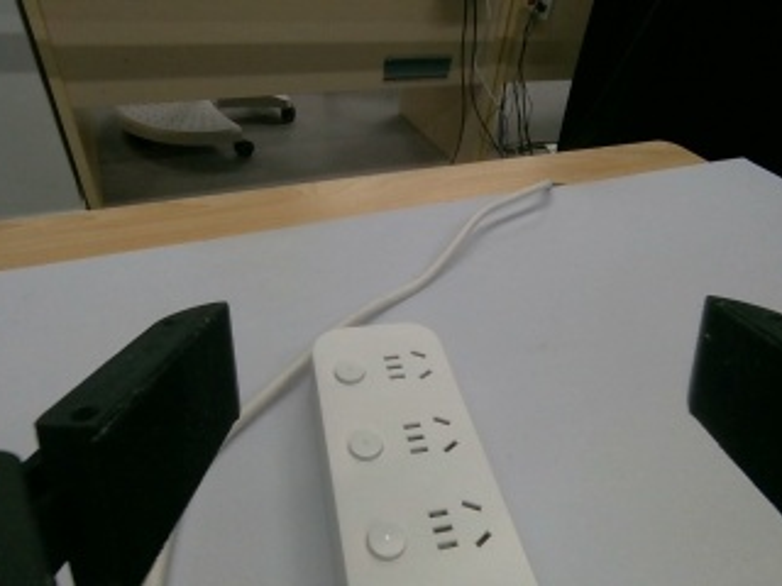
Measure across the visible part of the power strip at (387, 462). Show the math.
Real size ~ 6.7 cm
Opposite edges: (328, 471), (483, 450)
Size in pixels = sqrt((483 - 328)**2 + (471 - 450)**2) = 156 px
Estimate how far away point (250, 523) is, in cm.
22.6
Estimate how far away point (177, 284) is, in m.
0.337
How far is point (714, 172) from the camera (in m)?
0.567
